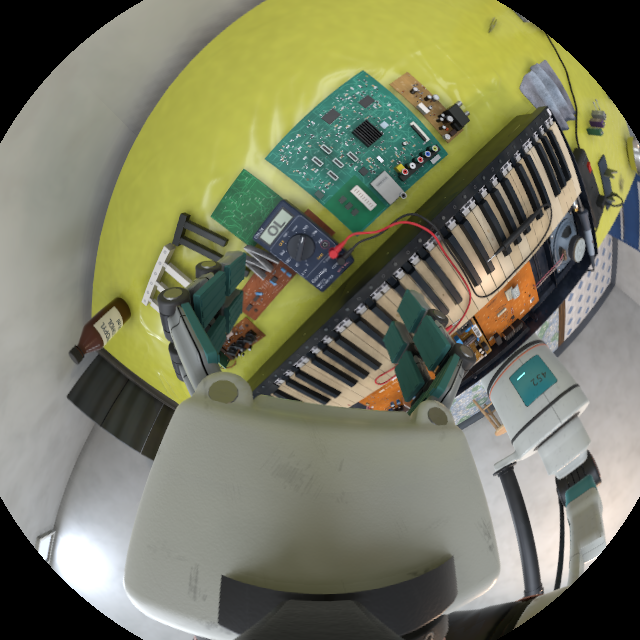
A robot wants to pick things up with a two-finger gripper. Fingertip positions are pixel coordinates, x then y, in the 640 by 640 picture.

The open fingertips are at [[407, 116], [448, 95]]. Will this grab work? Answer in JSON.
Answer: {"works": true}

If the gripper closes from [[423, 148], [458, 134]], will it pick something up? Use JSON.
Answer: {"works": false, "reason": "slips"}

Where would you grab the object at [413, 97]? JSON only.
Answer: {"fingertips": [[416, 115], [442, 96]]}

